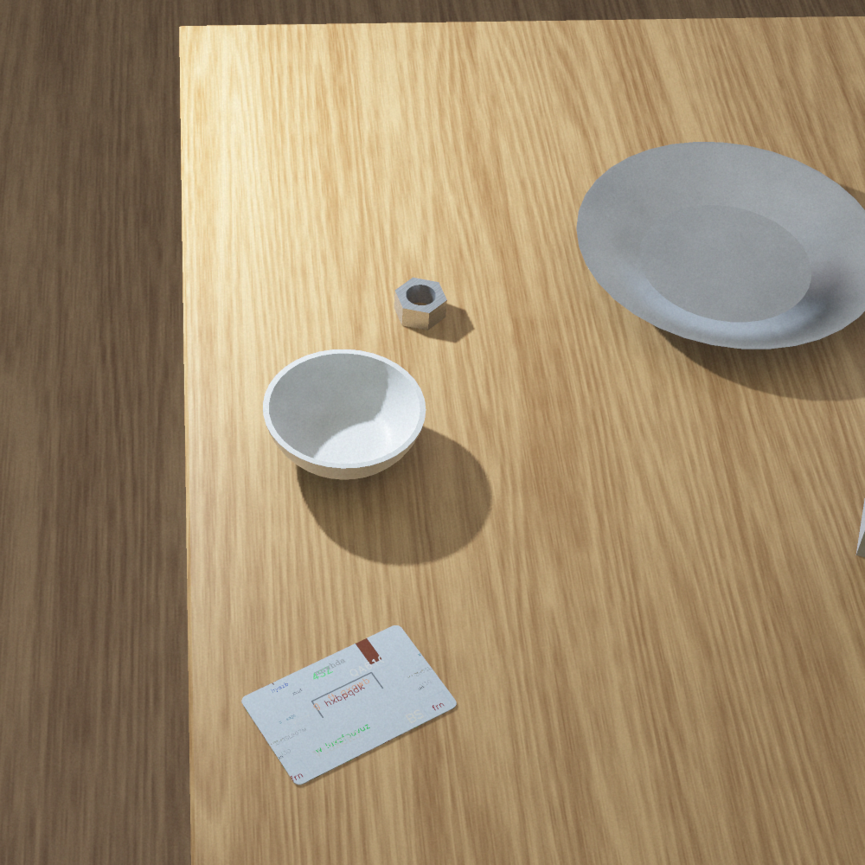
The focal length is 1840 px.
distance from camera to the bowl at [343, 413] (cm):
96.7
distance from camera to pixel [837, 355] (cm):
102.3
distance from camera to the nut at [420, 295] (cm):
102.9
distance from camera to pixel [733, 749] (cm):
84.4
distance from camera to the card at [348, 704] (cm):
84.9
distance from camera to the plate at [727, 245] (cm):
107.3
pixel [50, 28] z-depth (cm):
226.1
